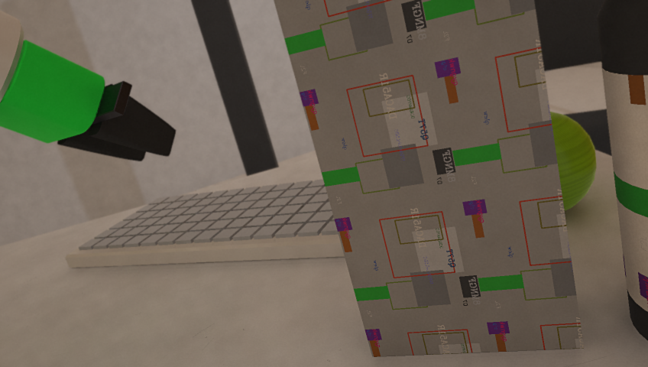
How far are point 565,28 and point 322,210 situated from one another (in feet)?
4.542

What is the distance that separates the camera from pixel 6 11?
3.265 meters

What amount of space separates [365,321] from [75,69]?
0.202 meters

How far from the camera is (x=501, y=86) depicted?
0.683 ft

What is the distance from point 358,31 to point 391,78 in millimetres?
22

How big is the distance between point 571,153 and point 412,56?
0.161m

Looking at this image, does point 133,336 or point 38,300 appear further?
point 38,300

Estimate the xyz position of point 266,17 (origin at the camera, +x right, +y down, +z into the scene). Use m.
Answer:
(-0.378, -1.090, 3.703)

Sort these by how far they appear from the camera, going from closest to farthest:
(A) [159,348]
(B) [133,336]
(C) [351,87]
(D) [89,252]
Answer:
(C) [351,87]
(A) [159,348]
(B) [133,336]
(D) [89,252]

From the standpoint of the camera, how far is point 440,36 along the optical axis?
0.681ft

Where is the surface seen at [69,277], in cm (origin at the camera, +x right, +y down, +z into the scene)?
(-22.0, 8.1, 48.7)

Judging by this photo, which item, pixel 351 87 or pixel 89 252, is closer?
pixel 351 87

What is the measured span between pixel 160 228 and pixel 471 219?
13.22 inches

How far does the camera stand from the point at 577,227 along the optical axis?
33.7 cm

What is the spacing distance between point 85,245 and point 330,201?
0.343 m

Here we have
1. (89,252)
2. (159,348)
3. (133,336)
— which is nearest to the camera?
(159,348)

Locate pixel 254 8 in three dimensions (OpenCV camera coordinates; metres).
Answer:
(-0.454, -1.134, 3.669)

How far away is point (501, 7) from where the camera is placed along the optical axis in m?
0.198

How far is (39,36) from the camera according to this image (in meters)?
3.341

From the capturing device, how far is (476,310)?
0.803 feet

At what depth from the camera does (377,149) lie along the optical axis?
9.07 inches

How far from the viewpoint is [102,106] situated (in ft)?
1.009

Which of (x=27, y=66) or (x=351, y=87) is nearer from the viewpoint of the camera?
(x=351, y=87)
